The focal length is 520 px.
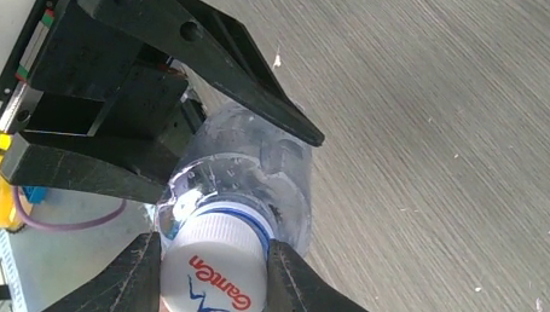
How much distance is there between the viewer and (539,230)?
1.156 ft

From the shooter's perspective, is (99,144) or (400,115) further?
(400,115)

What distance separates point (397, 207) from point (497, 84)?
113 mm

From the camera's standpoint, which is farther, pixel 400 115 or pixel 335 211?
pixel 335 211

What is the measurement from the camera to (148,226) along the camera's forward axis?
0.607 m

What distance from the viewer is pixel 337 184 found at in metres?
0.452

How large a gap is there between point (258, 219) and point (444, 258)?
0.280 metres

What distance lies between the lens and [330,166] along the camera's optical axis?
0.459 m

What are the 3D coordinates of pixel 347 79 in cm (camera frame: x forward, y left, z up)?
(45.9, -6.0, 6.5)

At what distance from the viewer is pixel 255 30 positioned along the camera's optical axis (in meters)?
0.536

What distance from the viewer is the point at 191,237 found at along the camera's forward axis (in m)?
0.129

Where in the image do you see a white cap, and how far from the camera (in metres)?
(216, 290), 0.133 metres

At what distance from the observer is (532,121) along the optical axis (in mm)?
364

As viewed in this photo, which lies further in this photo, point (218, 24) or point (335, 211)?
point (335, 211)

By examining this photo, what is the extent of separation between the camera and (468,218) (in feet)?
1.250

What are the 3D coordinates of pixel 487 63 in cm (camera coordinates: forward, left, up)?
(38.8, -14.8, 6.4)

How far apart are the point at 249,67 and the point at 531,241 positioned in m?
0.226

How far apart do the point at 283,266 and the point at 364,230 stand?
1.067 ft
